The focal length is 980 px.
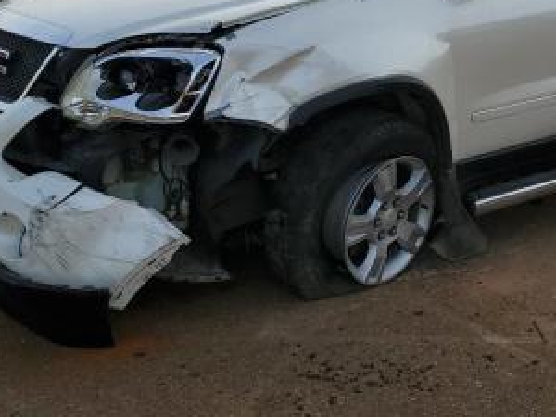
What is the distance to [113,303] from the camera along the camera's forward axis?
3.30 meters

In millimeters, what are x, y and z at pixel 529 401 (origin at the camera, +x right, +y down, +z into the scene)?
(821, 630, 3190)

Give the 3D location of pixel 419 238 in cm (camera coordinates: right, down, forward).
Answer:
(60, 13, 410)

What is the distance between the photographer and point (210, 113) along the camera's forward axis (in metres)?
3.36

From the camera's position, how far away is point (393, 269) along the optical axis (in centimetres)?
403

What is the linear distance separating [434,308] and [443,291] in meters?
0.16

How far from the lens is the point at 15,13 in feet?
12.8

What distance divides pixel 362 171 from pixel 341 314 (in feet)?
1.84

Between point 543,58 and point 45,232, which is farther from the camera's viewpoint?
point 543,58

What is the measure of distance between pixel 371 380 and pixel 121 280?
0.90m

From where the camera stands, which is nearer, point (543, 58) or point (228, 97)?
point (228, 97)

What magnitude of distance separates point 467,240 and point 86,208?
1.76 m

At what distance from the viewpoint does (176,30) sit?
3410mm

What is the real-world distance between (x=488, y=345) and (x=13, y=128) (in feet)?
6.06

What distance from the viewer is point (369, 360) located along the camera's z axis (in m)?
3.49

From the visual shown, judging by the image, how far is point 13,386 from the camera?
3.45m

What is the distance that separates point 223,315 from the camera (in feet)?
12.7

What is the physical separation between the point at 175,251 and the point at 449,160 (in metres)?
1.29

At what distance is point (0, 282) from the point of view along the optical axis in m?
3.29

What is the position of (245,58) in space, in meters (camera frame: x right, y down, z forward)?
(-0.11, -0.52, 3.41)
